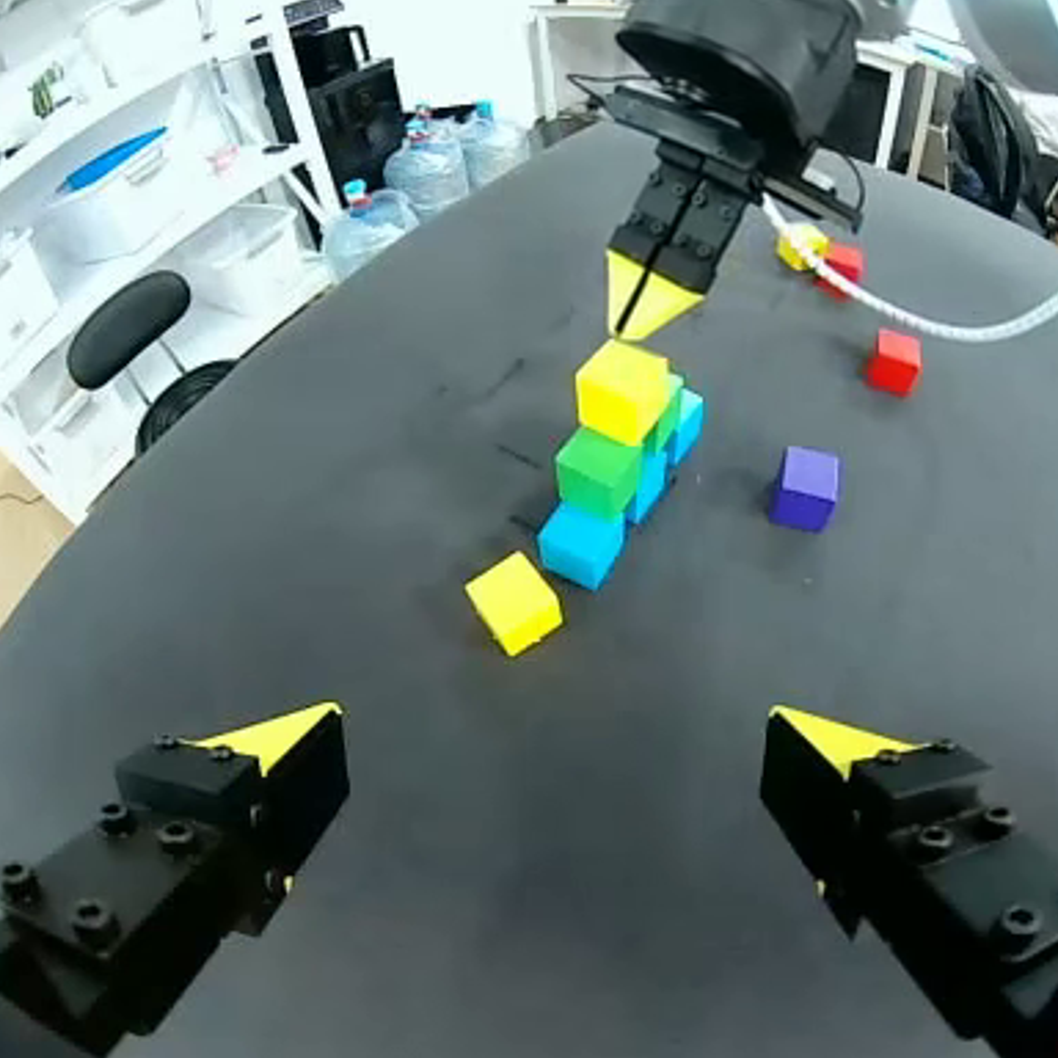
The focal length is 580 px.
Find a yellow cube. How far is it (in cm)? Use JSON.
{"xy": [513, 607], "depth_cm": 24.8}
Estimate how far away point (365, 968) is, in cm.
17.9
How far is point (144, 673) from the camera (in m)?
0.266
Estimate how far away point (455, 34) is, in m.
1.884
